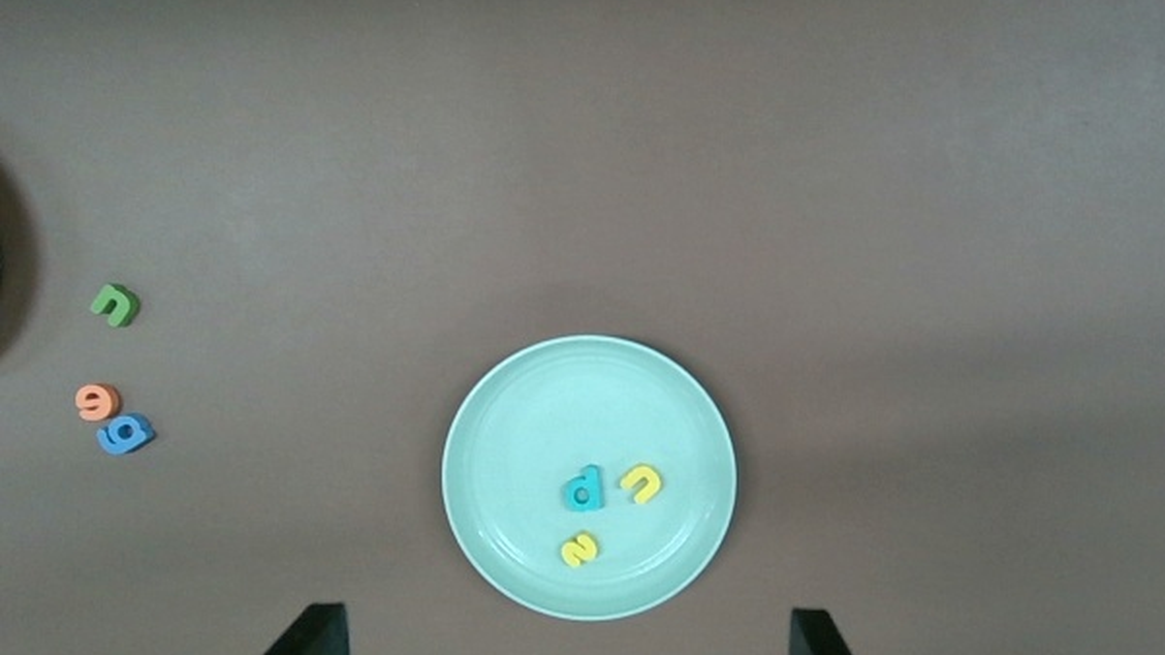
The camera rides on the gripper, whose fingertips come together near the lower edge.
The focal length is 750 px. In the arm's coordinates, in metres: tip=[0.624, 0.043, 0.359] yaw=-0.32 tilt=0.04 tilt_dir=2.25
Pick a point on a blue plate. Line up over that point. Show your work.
Blue plate: pixel (574, 411)
Spot straight below the gripper: (620, 389)
Gap right in the picture ≈ -0.033 m
Gap up in the picture ≈ -0.016 m
Picture right, in the arm's axes = (cos(yaw), sin(yaw)) = (cos(-0.32), sin(-0.32)) = (0.949, -0.315)
Picture up, in the arm's axes = (-sin(yaw), cos(yaw)) = (0.315, 0.949)
Move = gap right × picture right + gap up × picture up = -0.033 × (0.949, -0.315) + (-0.016) × (0.315, 0.949) = (-0.036, -0.005) m
New position = tip + move = (0.624, 0.043) + (-0.036, -0.005) = (0.588, 0.038) m
Distance to move = √((-0.036)² + (-0.005)²) = 0.036 m
Lined up already (within 0.02 m)? 0.036 ≥ 0.02, so no
